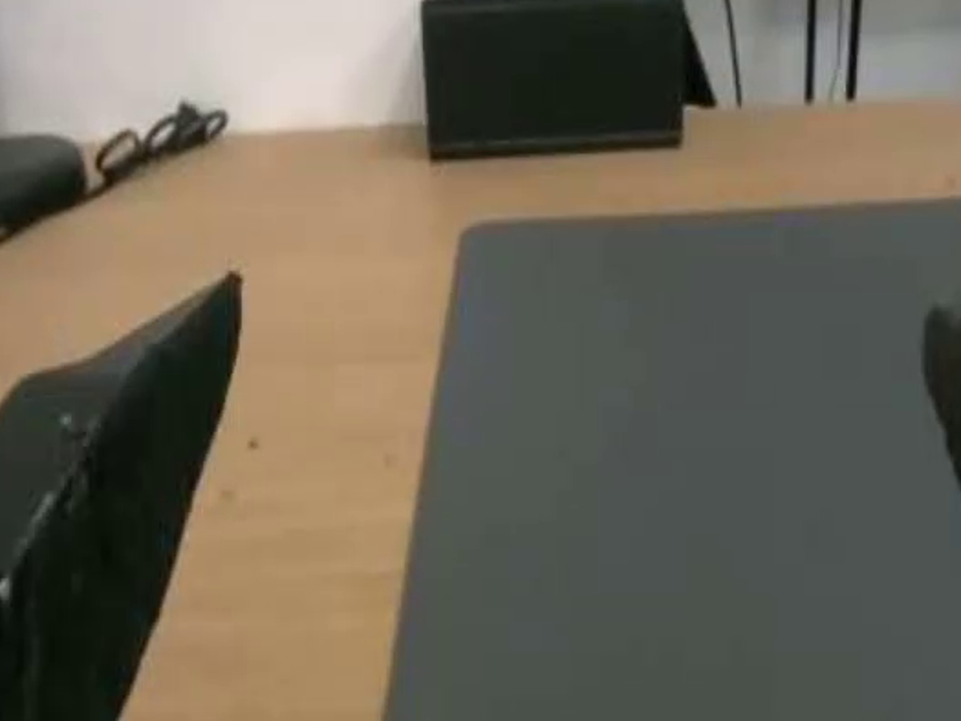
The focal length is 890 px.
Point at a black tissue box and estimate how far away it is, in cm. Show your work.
Position in the image: (539, 70)
Opposite edges: (424, 70), (682, 63)
Size in pixels = sqrt((682 - 424)^2 + (70 - 63)^2) = 258 px
True size: about 19.9 cm
Distance = focal length * true size / size in pixels = 890 * 19.9 / 258 = 68.6 cm
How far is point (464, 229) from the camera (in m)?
0.575
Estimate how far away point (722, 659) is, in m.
0.258
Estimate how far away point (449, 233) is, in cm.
57.0
